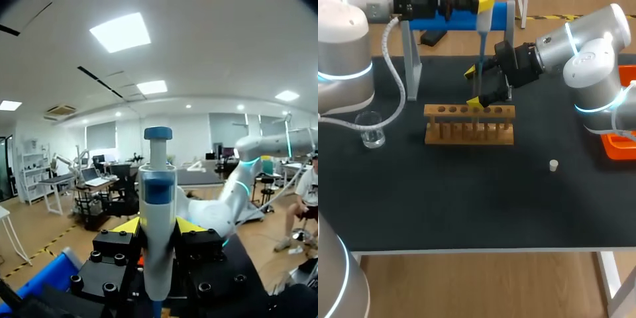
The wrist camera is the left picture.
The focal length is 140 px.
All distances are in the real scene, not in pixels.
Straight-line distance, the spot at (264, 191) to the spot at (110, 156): 5.4 m.
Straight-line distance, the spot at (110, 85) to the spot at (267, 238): 3.8 m.
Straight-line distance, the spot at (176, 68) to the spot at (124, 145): 3.9 m.
